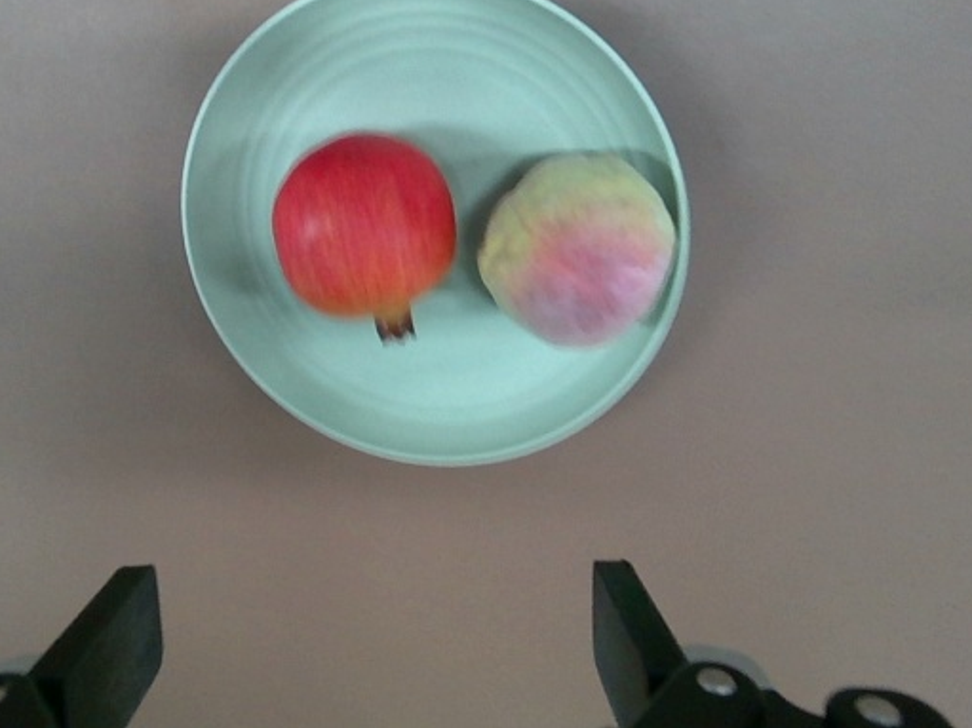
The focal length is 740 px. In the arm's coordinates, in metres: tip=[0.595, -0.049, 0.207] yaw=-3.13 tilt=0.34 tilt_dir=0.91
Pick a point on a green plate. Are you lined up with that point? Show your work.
Green plate: at (455, 61)
Where the gripper would land: (490, 273)
Offset right in the image: about -0.016 m
Offset up in the image: about 0.097 m
Image right, in the arm's axes = (cos(yaw), sin(yaw)) = (cos(-3.13), sin(-3.13)) = (-1.000, -0.012)
Image up, in the arm's axes = (-sin(yaw), cos(yaw)) = (0.012, -1.000)
Move = offset right * image right + offset up * image up = -0.016 * (-1.000, -0.012) + 0.097 * (0.012, -1.000) = (0.017, -0.097) m
Target = tip + move = (0.595, -0.049) + (0.017, -0.097) = (0.612, -0.146) m
Distance to move = sqrt(0.017^2 + (-0.097)^2) = 0.098 m
Lined up (within 0.02 m)? 0.098 >= 0.02, so no
